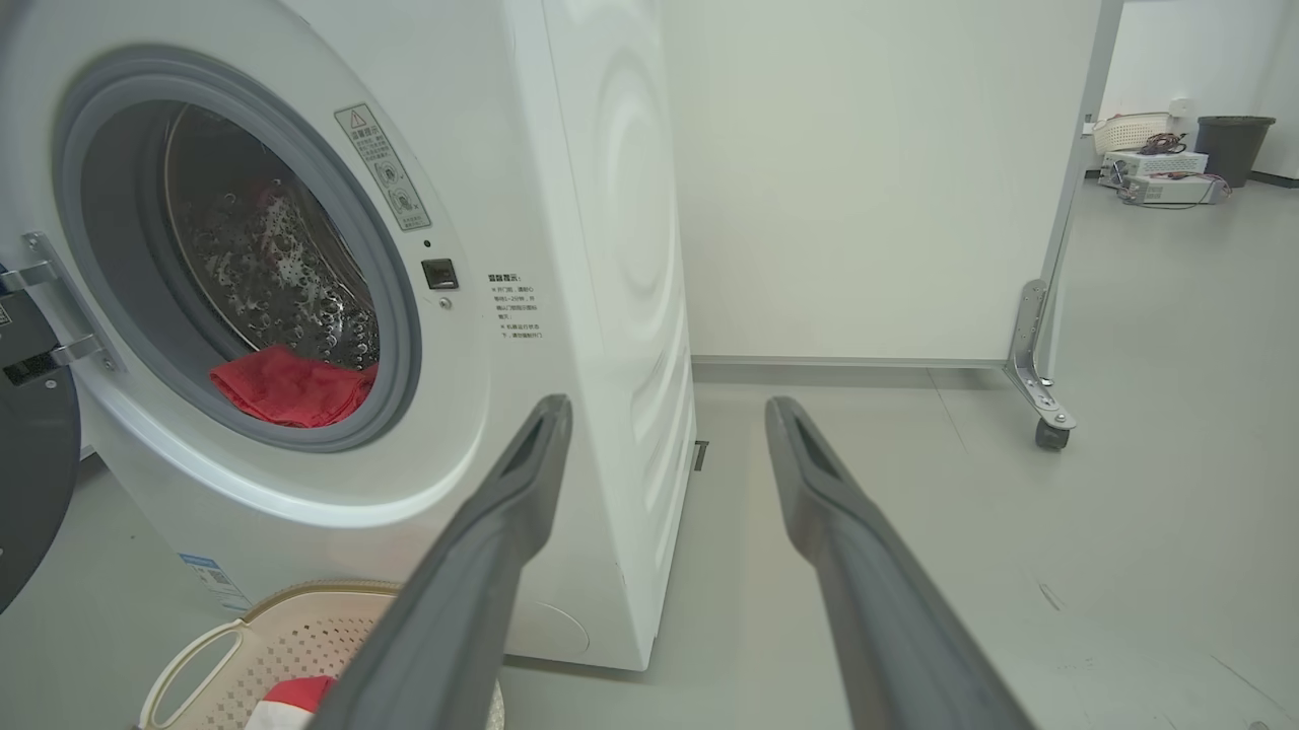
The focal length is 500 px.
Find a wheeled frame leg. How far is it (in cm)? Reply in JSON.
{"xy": [1057, 424], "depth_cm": 74.8}
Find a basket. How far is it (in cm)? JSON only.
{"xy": [304, 630], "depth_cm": 52.1}
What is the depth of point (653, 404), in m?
0.541
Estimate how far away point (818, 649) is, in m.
0.544
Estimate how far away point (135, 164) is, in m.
0.380
